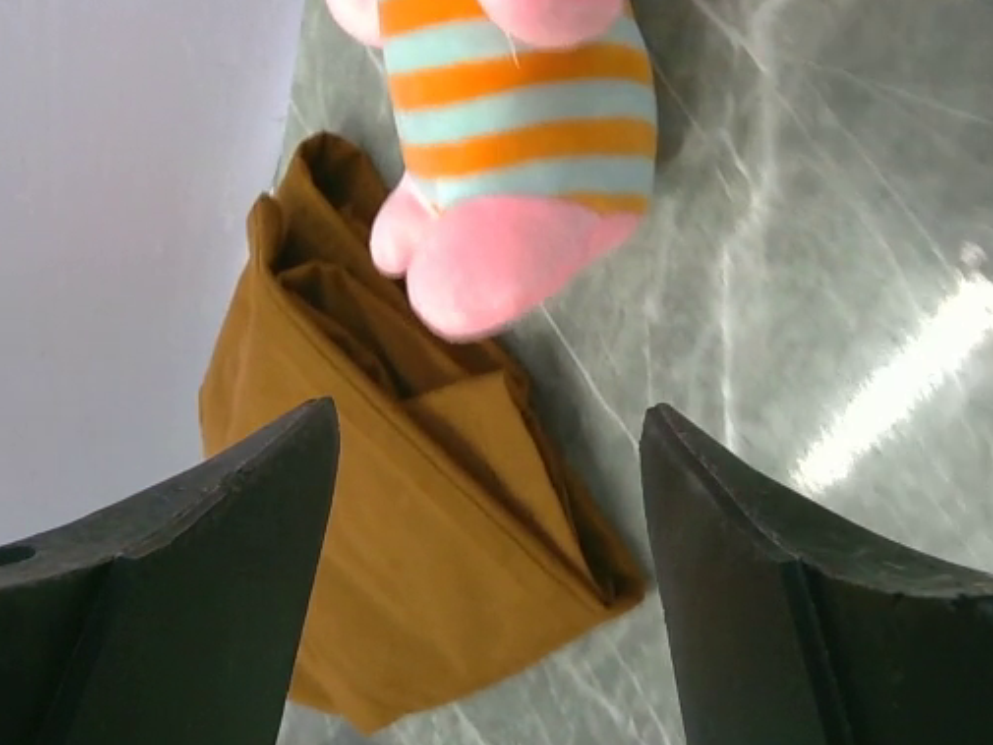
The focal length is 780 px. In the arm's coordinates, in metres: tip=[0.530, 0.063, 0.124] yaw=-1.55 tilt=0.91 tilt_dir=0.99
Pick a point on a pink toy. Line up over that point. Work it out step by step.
Pink toy: pixel (482, 240)
Going straight down, the gripper lands at: (773, 288)
Offset right in the picture ≈ -0.036 m
Offset up in the picture ≈ 0.022 m
Picture right, in the arm's axes = (cos(yaw), sin(yaw)) = (cos(-1.55), sin(-1.55)) = (0.021, -1.000)
Picture up, in the arm's axes = (-sin(yaw), cos(yaw)) = (1.000, 0.021)
Move = offset right * picture right + offset up * picture up = -0.036 * (0.021, -1.000) + 0.022 * (1.000, 0.021) = (0.021, 0.036) m
Target = tip + move = (0.530, 0.063) + (0.021, 0.036) = (0.551, 0.099) m
Distance to move = sqrt(0.021^2 + 0.036^2) = 0.042 m
Lined up to begin with (within 0.02 m)? 0.042 >= 0.02, so no
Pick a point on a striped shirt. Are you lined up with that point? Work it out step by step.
Striped shirt: pixel (500, 116)
Going straight down, the gripper lands at: (773, 288)
Offset right in the picture ≈ -0.037 m
Offset up in the picture ≈ 0.050 m
Picture right, in the arm's axes = (cos(yaw), sin(yaw)) = (cos(-1.55), sin(-1.55)) = (0.021, -1.000)
Picture up, in the arm's axes = (-sin(yaw), cos(yaw)) = (1.000, 0.021)
Move = offset right * picture right + offset up * picture up = -0.037 * (0.021, -1.000) + 0.050 * (1.000, 0.021) = (0.049, 0.038) m
Target = tip + move = (0.530, 0.063) + (0.049, 0.038) = (0.579, 0.101) m
Distance to move = sqrt(0.049^2 + 0.038^2) = 0.062 m
Lined up (within 0.02 m)? 0.062 >= 0.02, so no
